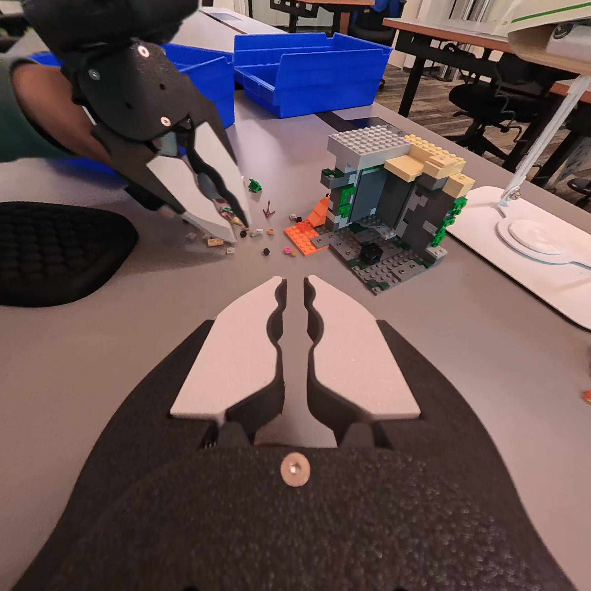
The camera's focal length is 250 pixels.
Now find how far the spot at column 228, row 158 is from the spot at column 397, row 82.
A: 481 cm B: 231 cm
A: 481 cm
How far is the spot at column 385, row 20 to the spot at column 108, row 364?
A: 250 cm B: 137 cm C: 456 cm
A: 250 cm
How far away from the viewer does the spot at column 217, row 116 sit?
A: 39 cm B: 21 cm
B: 21 cm
